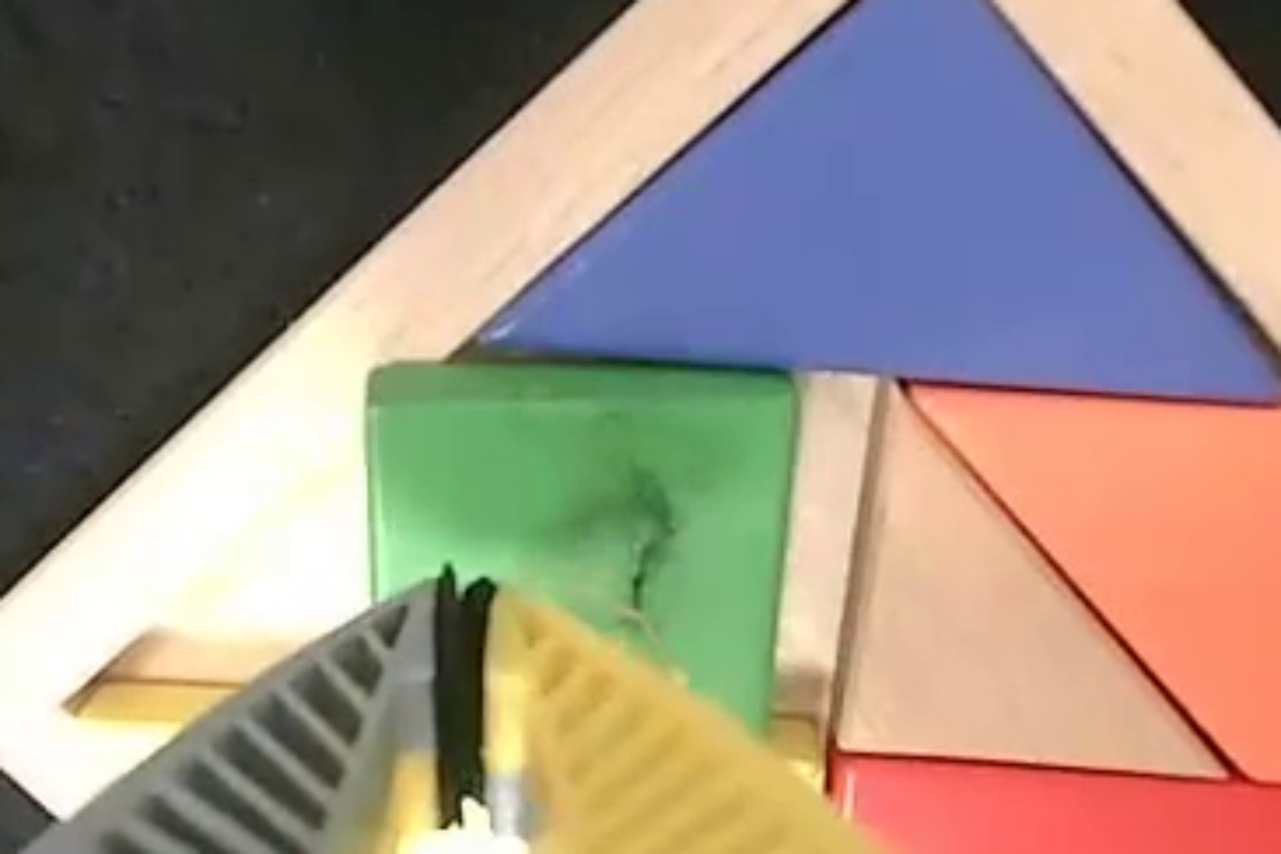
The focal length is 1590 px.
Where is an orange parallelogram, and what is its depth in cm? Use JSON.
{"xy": [1261, 586], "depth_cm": 14.0}
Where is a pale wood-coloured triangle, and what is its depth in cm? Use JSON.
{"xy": [981, 638], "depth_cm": 14.4}
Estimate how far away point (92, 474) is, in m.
0.14
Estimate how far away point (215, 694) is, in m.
0.15
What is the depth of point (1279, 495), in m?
0.14
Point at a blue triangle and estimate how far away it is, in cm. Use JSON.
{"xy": [911, 215], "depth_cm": 13.2}
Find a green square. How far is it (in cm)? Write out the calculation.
Position in the image: (586, 519)
Edge pixels: (369, 507), (783, 553)
Span in the image = √((783 - 369)² + (553 - 507)²) = 417 px
Physical span ≈ 3.7 cm
Distance from the camera = focal length · physical span / span in the image = 1590 · 3.7 / 417 = 14.1 cm
